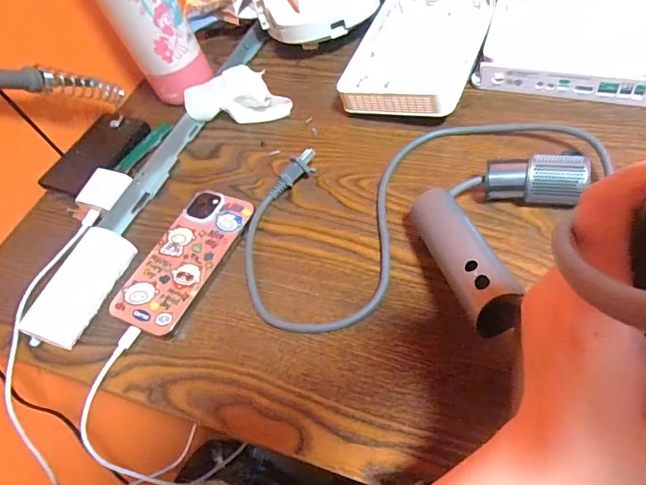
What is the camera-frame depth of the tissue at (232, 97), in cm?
48.3
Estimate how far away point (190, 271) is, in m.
0.389
